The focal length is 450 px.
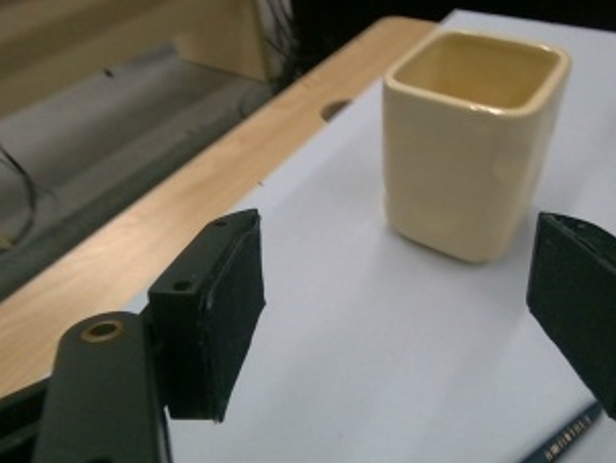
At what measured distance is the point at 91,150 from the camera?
5.895 feet

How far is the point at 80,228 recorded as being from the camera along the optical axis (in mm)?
1476

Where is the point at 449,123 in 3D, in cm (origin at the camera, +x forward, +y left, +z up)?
(21.3, -6.9, 5.3)

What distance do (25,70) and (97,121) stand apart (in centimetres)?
54.2

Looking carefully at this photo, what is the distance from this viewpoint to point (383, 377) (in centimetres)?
23.2

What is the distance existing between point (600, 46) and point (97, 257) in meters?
0.529

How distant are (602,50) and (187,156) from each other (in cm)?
144.9

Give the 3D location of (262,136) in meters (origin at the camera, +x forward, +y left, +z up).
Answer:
(0.451, 0.044, 0.095)

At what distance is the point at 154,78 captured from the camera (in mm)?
2172

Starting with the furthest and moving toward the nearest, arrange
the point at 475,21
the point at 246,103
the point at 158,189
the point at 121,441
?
the point at 246,103 > the point at 475,21 > the point at 158,189 > the point at 121,441

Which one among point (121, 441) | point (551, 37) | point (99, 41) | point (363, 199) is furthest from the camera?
point (99, 41)

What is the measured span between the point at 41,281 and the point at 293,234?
0.193m

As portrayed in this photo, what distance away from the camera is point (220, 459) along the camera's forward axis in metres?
0.216

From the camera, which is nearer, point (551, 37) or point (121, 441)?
point (121, 441)

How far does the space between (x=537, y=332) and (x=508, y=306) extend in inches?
0.87

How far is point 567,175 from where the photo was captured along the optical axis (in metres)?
0.319

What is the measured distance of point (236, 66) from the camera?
2.096 meters

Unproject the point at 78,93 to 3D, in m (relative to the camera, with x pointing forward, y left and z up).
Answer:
(2.168, 1.052, 0.639)

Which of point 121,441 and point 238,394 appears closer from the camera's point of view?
point 121,441

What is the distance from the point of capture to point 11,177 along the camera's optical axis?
1739 millimetres

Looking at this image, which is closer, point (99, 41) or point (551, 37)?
point (551, 37)

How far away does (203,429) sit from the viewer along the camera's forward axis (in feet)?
0.749

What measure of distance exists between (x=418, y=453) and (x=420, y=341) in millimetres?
60
